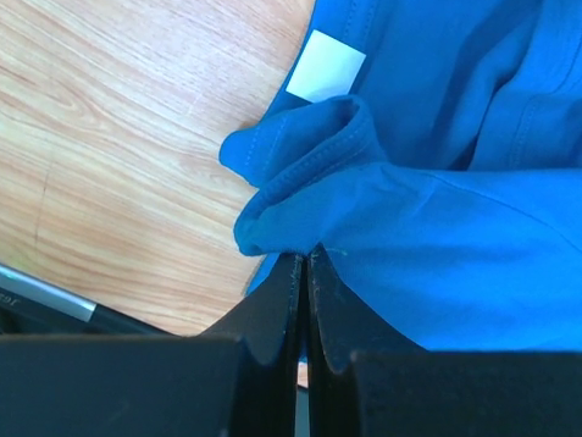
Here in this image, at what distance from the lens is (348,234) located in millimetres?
176

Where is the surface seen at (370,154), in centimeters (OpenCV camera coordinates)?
(3.0, -2.5, 18.1)

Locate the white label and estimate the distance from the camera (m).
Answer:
[327, 68], 0.182 m

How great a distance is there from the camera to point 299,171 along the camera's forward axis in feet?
0.579

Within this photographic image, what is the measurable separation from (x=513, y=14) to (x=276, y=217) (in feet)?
0.393

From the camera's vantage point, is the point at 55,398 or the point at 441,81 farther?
the point at 441,81

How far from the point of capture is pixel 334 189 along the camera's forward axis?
0.169 m

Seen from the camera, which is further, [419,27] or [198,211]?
[198,211]

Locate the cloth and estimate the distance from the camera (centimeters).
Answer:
(494,116), 18.4 centimeters

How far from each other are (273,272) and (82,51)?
129 mm

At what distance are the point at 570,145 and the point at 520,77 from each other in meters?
0.036

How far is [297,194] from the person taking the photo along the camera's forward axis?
6.75 inches

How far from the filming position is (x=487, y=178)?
0.179m

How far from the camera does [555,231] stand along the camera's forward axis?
0.611 feet

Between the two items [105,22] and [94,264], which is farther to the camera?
[94,264]

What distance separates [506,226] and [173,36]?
150mm

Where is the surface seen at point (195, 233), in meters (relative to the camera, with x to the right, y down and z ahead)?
(-0.042, 0.006, 0.213)

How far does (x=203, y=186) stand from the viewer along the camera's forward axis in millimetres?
205

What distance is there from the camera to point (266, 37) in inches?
7.19
